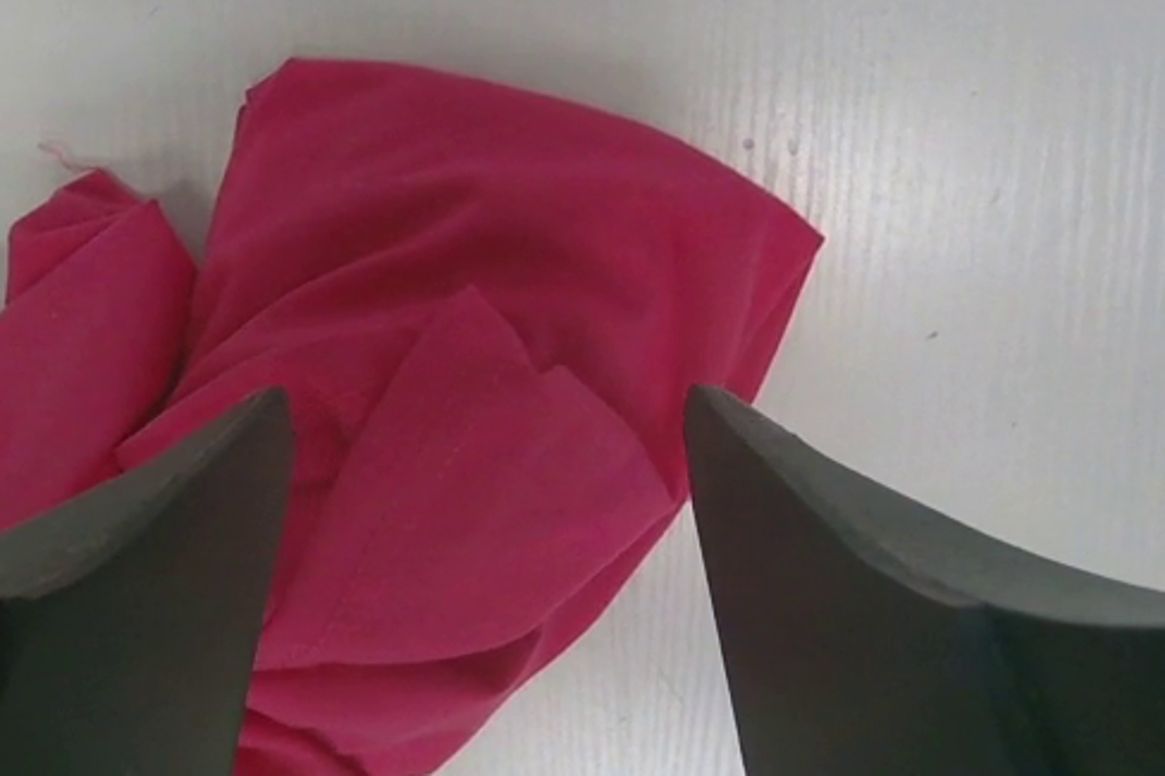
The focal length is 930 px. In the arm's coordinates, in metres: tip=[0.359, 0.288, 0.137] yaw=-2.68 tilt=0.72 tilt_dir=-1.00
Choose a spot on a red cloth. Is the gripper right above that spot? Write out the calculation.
Red cloth: at (483, 278)
Where the gripper would land: (511, 345)
Offset right in the picture: about -0.009 m
Offset up in the picture: about 0.012 m
Picture right, in the arm's axes = (cos(yaw), sin(yaw)) = (cos(-2.68), sin(-2.68)) = (-0.895, -0.445)
Picture up, in the arm's axes = (-sin(yaw), cos(yaw)) = (0.445, -0.895)
Move = offset right * picture right + offset up * picture up = -0.009 * (-0.895, -0.445) + 0.012 * (0.445, -0.895) = (0.013, -0.007) m
Goal = tip + move = (0.359, 0.288) + (0.013, -0.007) = (0.372, 0.281) m
Distance to move = sqrt(0.013^2 + (-0.007)^2) = 0.015 m
Lined up (within 0.02 m)? 0.015 < 0.02, so yes
